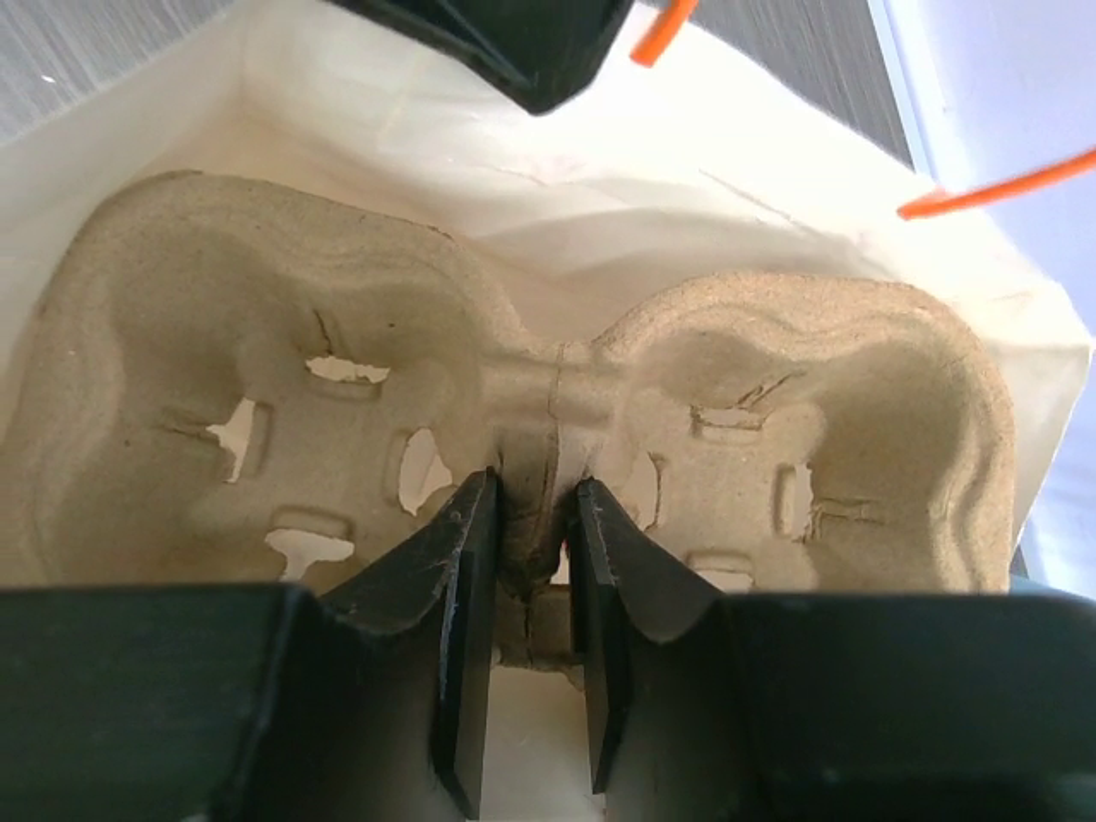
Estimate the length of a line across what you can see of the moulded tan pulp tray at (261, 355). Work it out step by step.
Physical size ≈ 19.8 cm
Edge pixels: (27, 366), (1009, 516)
Size in the image = √((1009 − 27)² + (516 − 366)²) = 993 px
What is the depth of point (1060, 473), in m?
0.583
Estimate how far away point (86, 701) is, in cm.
3.1
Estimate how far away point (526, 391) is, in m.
0.129
